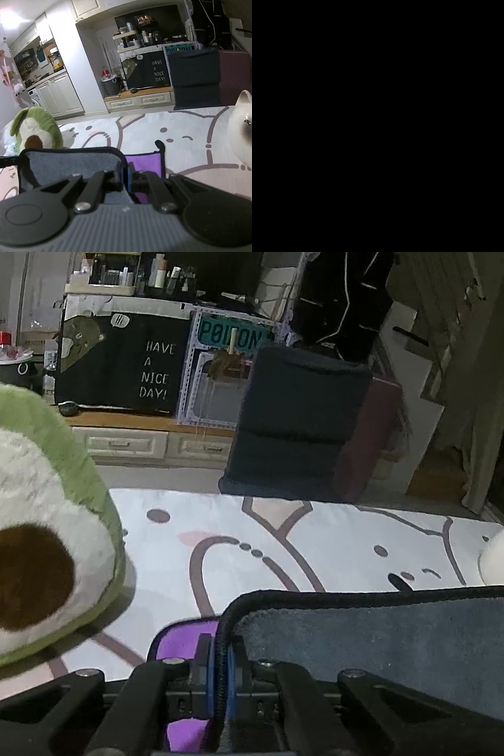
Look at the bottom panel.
lens-to-towel seen at 398,642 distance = 196 mm
lens-to-worktop seen at 329,537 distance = 455 mm
lens-to-pixel 447,560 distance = 490 mm
lens-to-pixel 312,298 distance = 1684 mm
lens-to-pixel 65,705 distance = 70 mm
lens-to-pixel 214,420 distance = 1989 mm
